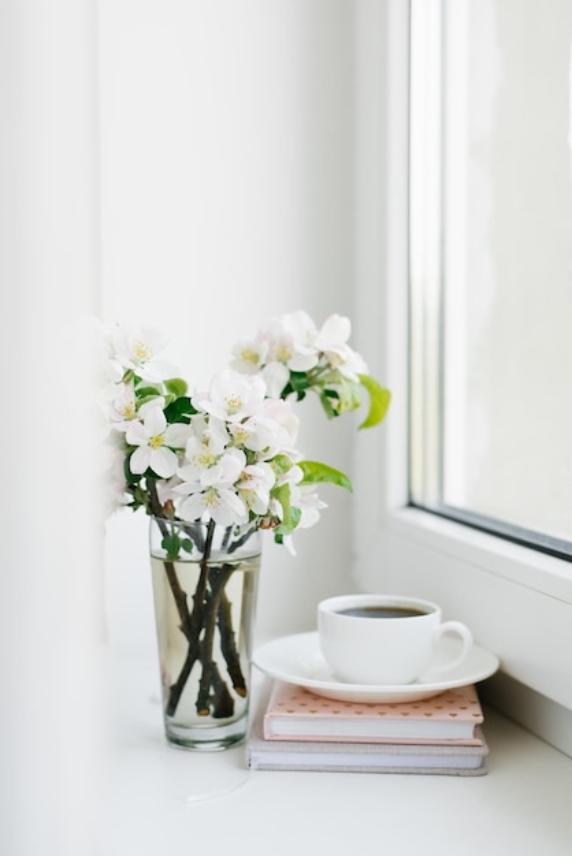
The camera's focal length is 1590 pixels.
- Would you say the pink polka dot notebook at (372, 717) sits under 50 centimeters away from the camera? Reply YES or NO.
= NO
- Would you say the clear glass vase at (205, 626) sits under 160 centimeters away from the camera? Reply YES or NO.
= YES
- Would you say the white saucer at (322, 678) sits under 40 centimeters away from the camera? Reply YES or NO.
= NO
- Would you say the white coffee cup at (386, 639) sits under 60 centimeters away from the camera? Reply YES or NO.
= NO
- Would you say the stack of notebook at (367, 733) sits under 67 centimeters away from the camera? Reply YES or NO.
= NO
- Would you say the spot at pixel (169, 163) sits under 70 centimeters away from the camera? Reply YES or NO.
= NO
